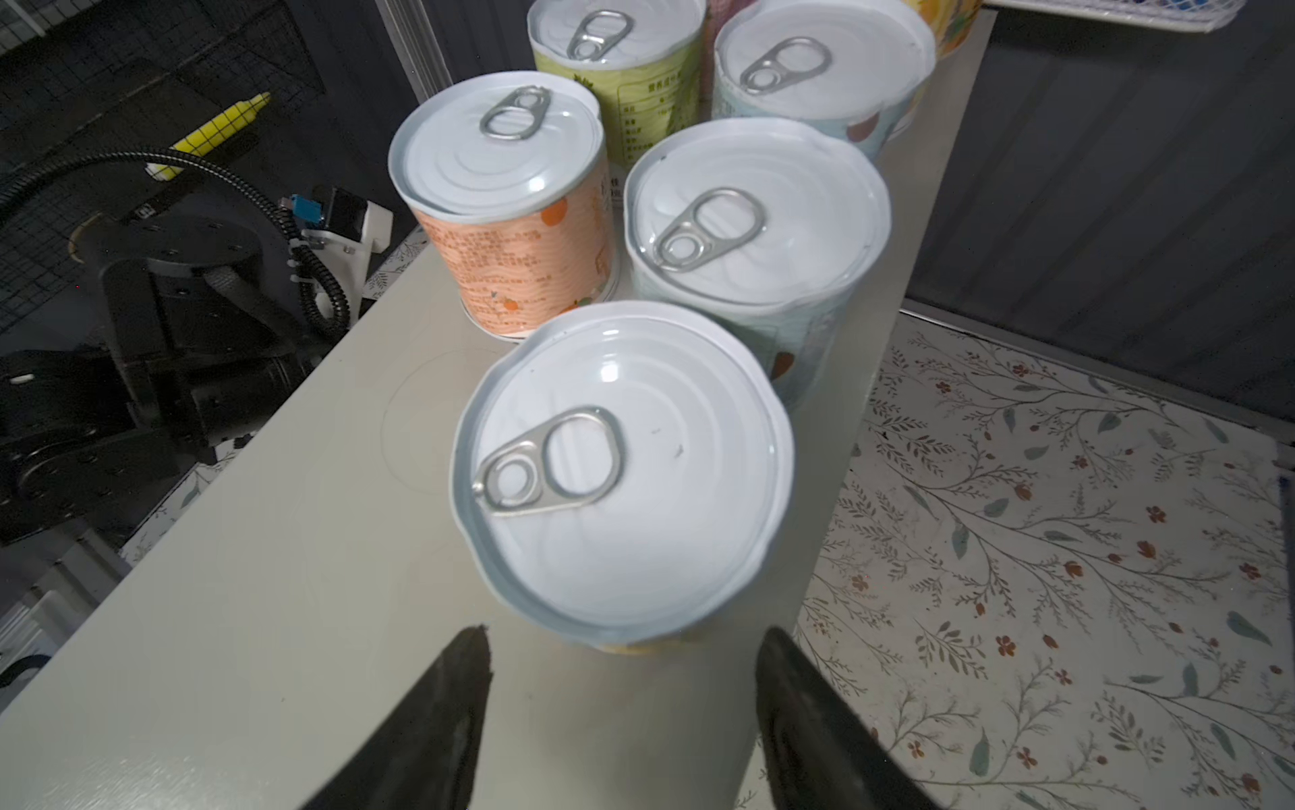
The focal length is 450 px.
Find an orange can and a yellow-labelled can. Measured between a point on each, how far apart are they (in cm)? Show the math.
Orange can: pixel (518, 231), depth ≈ 14.5 cm
Yellow-labelled can: pixel (623, 478), depth ≈ 9.8 cm
Offset in the image plane ≈ 7.4 cm
Depth offset = 14.5 - 9.8 = 4.7 cm
Straight-line distance = √(offset in the image plane² + depth offset²) = √(7.4² + 4.7²) = 8.8 cm
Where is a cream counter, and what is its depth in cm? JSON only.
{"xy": [281, 561], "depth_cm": 16.0}
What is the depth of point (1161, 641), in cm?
40.8
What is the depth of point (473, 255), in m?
0.153
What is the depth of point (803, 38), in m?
0.165
